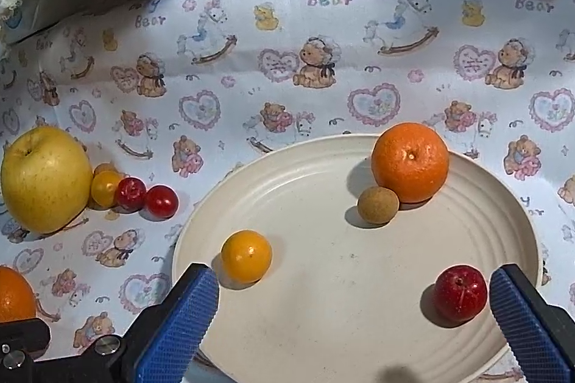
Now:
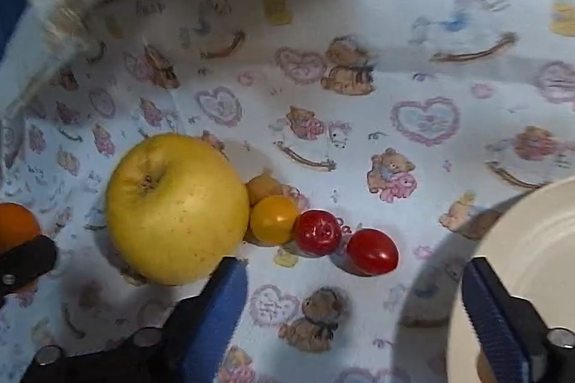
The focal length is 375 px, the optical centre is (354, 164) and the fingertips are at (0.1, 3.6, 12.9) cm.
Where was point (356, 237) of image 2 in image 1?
[152, 191]
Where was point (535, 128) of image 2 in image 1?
[271, 104]
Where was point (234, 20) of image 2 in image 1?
[88, 50]
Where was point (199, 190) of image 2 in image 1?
[55, 152]
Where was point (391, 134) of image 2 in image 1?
[182, 124]
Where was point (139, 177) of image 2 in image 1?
[23, 150]
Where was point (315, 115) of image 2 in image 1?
[136, 115]
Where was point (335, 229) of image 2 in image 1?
[141, 189]
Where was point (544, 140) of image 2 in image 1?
[281, 113]
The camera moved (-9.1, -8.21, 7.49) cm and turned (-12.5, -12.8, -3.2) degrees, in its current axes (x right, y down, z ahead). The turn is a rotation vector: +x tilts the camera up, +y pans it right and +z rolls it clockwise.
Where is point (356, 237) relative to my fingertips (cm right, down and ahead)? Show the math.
Same point in image 1: (152, 191)
Lens distortion: large, but it has little effect on this depth
With the camera's turn undone = (152, 191) rotated by (12.5, 12.8, 3.2) degrees = (250, 101)
Shift in y = 101 − 237 = -136 px
Pixels from centre = 101 − 164 = -63 px
Depth = (focal length × move down − pixels from centre × move ahead) ÷ shift = (375 × (-8.21) − (-63) × 7.49) ÷ (-136) = (-3078.75 − (-471.87)) ÷ (-136) = -2606.88 ÷ (-136) = 19.2 cm
Right of the camera = (x − centre x) × depth ÷ focal length = (356 − 354) × 19.2 ÷ 375 = 0.1 cm
Down from the camera = (y − centre y) × depth ÷ focal length = (237 − 164) × 19.2 ÷ 375 = 3.7 cm
Offset = (right, down, depth) − fingertips = (0.1, 3.7, 19.2) − (0.1, 3.6, 12.9) = (0.0, 0.1, 6.3) cm
Between the fingers? no
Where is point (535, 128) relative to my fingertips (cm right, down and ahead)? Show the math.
Same point in image 1: (271, 104)
Lens distortion: too large to triangulate
Estimated depth ≈ 17.7 cm
Right of the camera ≈ 9.3 cm
Down from the camera ≈ -1.8 cm
Offset = (right, down, depth) − fingertips = (9.3, -1.8, 17.7) − (0.1, 3.6, 12.9) = (9.2, -5.4, 4.8) cm
Between the fingers? no
